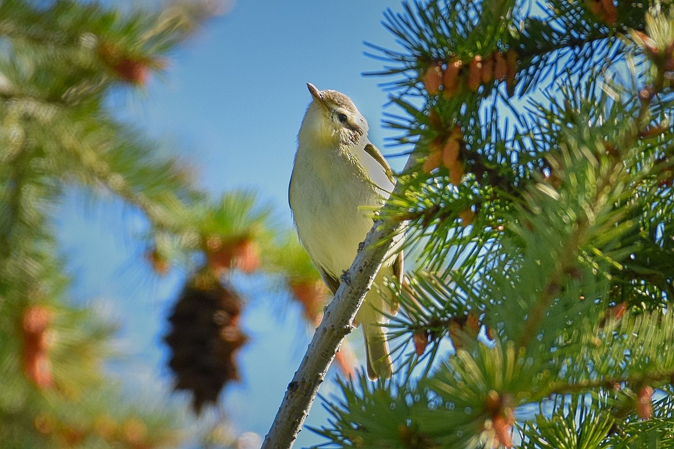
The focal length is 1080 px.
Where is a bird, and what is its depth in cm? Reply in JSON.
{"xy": [343, 208], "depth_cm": 46.4}
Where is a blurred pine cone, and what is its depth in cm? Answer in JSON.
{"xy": [204, 339], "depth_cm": 43.0}
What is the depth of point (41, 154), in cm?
39.9
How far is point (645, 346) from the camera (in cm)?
26.1
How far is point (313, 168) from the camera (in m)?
0.47
